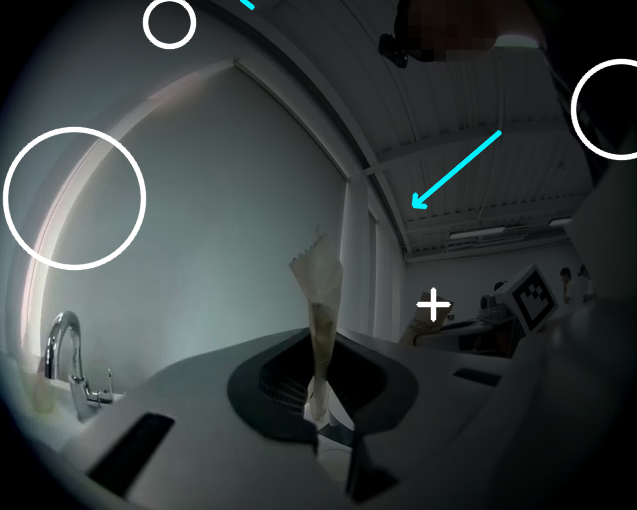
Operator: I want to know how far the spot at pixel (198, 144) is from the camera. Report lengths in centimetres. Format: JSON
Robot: {"result_cm": 47.8}
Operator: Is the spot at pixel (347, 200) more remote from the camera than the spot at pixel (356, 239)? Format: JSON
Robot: {"result": true}
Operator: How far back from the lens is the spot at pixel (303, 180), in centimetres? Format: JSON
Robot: {"result_cm": 104.9}
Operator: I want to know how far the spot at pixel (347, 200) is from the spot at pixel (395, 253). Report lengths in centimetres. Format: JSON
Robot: {"result_cm": 187.4}
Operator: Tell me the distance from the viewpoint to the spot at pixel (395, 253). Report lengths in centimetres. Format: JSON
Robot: {"result_cm": 286.7}
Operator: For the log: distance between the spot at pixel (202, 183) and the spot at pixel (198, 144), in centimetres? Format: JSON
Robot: {"result_cm": 20.4}
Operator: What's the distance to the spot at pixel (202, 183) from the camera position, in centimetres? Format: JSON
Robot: {"result_cm": 50.8}
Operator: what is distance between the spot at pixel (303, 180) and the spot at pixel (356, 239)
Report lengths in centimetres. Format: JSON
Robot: {"result_cm": 71.4}
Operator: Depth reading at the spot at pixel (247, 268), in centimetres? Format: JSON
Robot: {"result_cm": 65.2}
